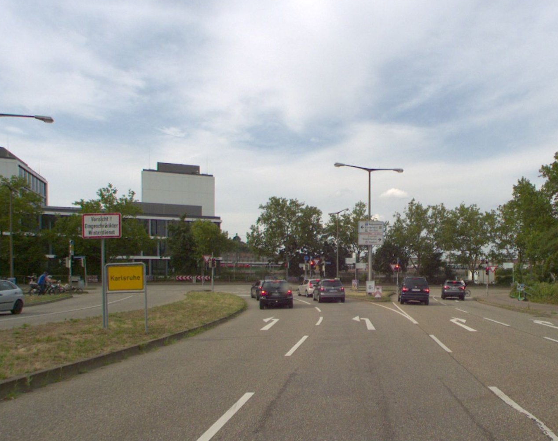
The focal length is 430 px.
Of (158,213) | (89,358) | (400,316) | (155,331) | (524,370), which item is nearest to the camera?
(524,370)

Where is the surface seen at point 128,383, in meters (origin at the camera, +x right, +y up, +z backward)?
(-2.18, -2.39, -6.57)

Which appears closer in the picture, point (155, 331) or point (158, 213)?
point (155, 331)

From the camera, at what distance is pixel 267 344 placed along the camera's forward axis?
987cm

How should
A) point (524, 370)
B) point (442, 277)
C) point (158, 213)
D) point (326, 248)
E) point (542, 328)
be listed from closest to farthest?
1. point (524, 370)
2. point (542, 328)
3. point (326, 248)
4. point (442, 277)
5. point (158, 213)

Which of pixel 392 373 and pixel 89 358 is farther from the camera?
pixel 89 358

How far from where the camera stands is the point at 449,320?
48.8 feet

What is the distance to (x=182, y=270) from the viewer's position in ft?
217

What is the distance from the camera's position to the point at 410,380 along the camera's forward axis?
19.4 feet

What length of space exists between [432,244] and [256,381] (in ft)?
231

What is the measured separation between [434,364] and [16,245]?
62.2 metres

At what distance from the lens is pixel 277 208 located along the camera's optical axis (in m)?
64.6

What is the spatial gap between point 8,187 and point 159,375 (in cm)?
4770

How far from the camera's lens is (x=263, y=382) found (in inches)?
247

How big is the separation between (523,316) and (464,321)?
5.04 meters

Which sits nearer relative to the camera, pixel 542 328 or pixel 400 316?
pixel 542 328

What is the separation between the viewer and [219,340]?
35.4 ft

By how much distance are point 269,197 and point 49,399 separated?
58.4 meters

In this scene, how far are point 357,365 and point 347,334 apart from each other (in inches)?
165

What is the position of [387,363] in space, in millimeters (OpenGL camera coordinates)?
(1936, -2516, -7182)

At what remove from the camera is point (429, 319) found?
15.2 metres

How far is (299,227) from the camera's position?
68930mm

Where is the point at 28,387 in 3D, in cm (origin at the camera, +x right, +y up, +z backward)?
(-343, -233, -645)
